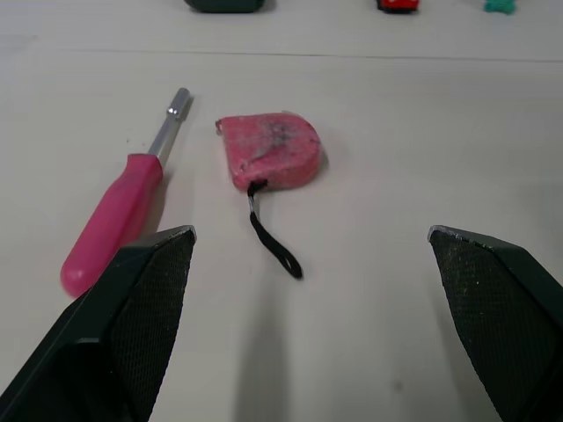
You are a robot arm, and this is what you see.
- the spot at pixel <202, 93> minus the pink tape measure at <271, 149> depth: 0.075 m
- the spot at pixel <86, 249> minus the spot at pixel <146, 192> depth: -0.029 m
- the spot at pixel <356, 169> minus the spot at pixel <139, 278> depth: 0.153 m
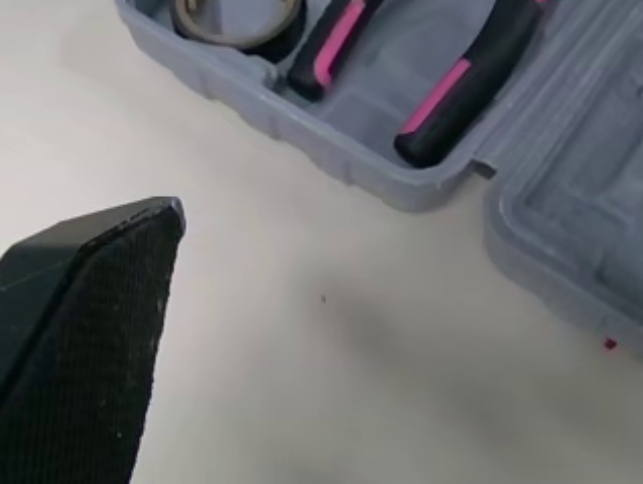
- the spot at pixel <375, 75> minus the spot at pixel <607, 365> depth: 0.038 m
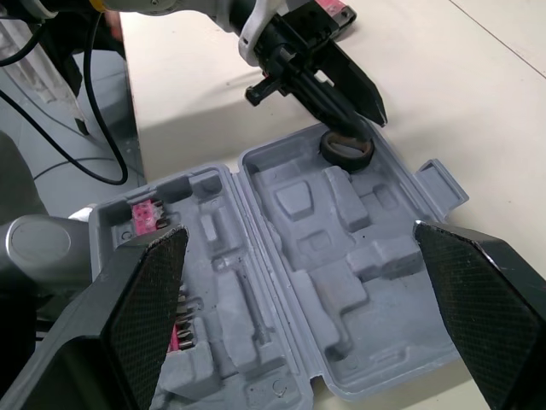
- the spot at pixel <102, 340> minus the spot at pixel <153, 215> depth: -0.213 m
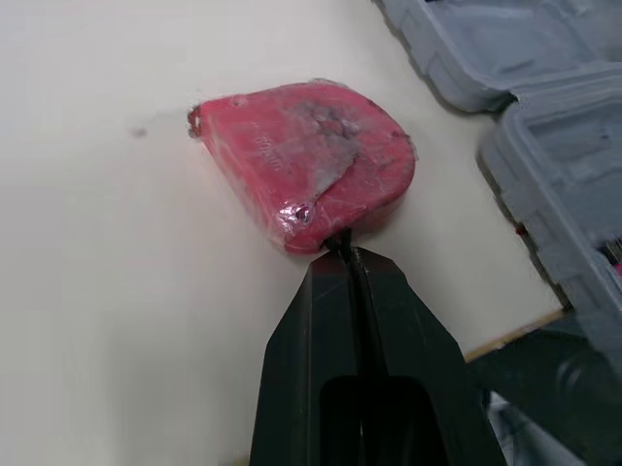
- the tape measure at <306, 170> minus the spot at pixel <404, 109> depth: -0.051 m
